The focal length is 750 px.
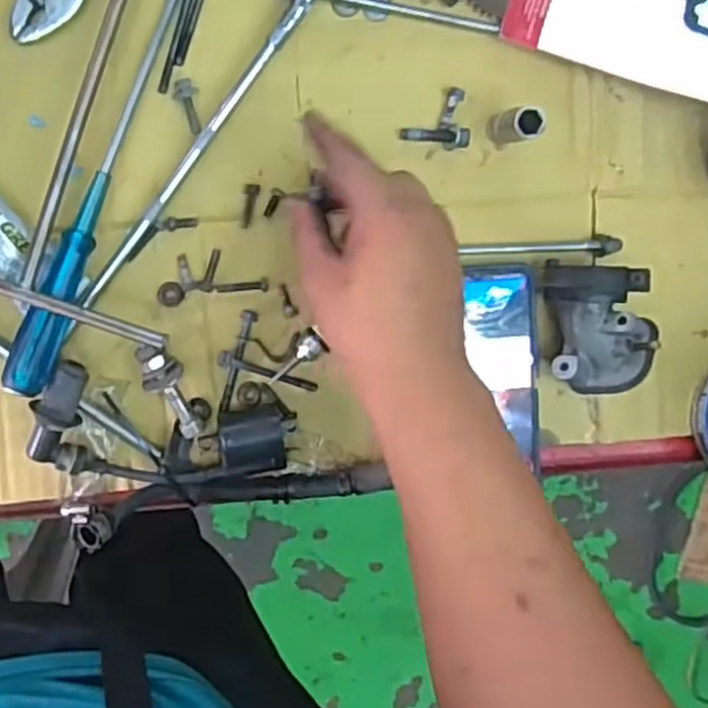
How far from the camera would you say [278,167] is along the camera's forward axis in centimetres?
48.1

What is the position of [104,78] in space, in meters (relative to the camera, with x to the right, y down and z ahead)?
(-0.154, -0.170, 0.434)

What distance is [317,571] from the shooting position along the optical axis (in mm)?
1320

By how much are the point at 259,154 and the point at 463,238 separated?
154mm

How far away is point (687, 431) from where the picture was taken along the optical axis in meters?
0.596

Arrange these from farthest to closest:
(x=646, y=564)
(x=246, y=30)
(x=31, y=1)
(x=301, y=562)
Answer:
(x=646, y=564) > (x=301, y=562) > (x=246, y=30) > (x=31, y=1)

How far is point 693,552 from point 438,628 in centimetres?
127.9

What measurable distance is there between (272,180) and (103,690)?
31.3 cm

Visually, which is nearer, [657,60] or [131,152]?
[131,152]

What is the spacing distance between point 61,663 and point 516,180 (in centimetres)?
41.6

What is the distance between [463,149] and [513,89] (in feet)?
0.164

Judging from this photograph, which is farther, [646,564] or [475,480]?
[646,564]

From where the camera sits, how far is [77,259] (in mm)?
438

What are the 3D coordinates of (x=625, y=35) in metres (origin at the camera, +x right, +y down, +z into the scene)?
(0.171, -0.209, 0.511)

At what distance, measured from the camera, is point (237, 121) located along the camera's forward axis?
47.2 cm

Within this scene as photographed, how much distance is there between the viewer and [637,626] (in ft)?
5.043

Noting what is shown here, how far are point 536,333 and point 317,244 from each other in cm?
19.2

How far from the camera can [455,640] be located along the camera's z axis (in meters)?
0.360

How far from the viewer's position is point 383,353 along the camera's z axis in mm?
384

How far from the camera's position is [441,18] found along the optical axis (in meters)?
0.491

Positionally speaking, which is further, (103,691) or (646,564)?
(646,564)

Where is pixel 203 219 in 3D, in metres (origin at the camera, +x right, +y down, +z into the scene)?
(-0.099, -0.088, 0.472)

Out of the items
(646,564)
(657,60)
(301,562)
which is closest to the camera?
(657,60)
